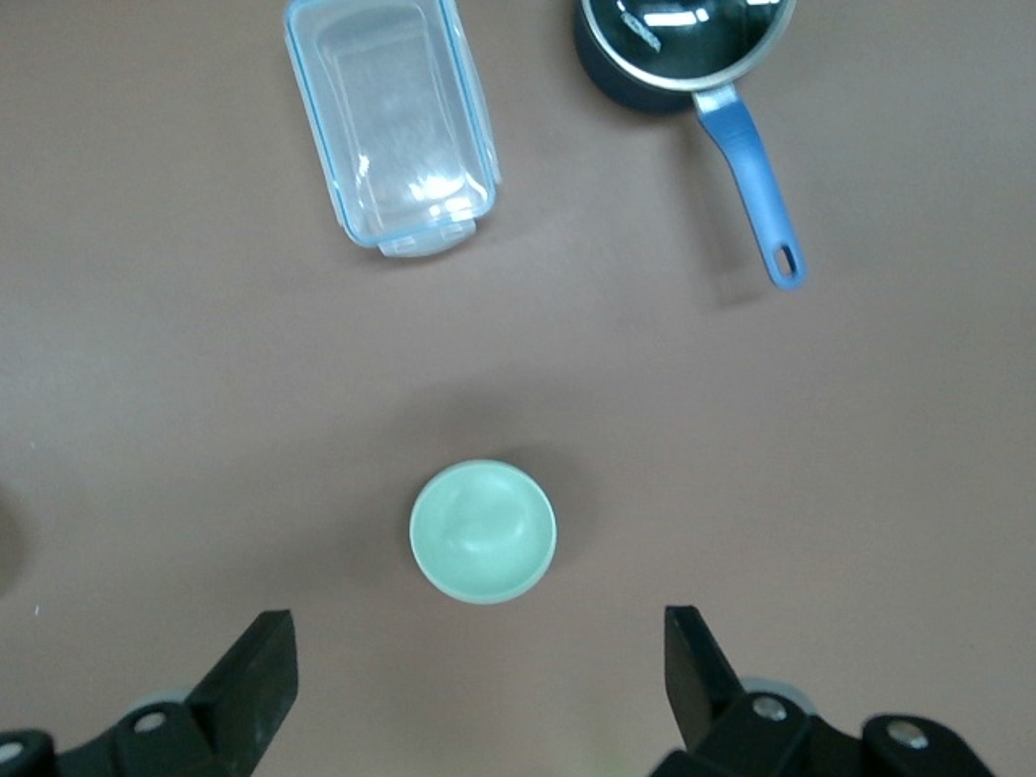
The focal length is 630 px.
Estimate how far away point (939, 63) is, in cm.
57.5
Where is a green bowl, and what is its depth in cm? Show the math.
Position in the image: (483, 530)
Opposite edges: (410, 531), (556, 531)
Apparent span = 556 - 410 = 146 px
Physical span ≈ 13.9 cm
Distance = focal length × physical span / apparent span = 630 × 13.9 / 146 = 60.0 cm
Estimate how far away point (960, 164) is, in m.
0.587
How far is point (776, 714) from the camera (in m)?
0.101
